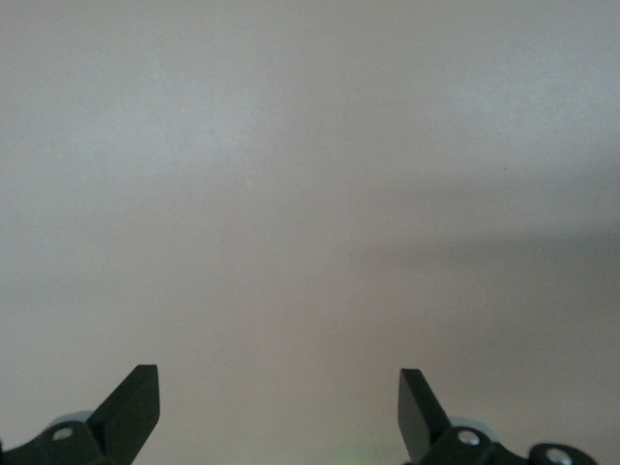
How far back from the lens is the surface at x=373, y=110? 57.4 centimeters
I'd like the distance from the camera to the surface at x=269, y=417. 66.5 centimeters
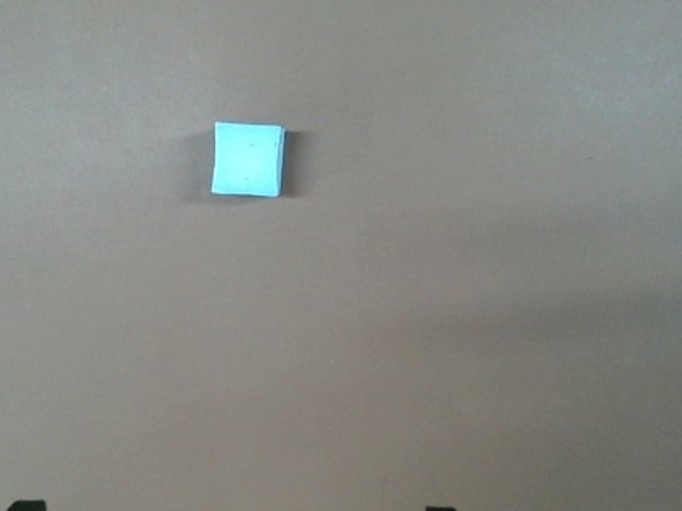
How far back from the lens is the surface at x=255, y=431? 65.2 centimeters
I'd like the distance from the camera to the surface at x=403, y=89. 61.8 centimeters
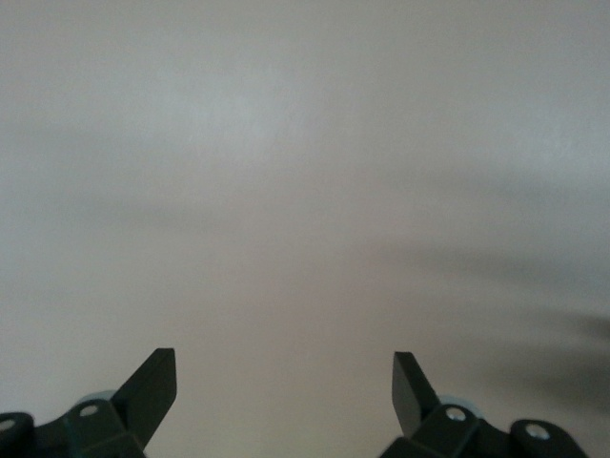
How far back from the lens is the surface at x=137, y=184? 52.0 centimeters
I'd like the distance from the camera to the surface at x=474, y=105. 43.3 centimeters
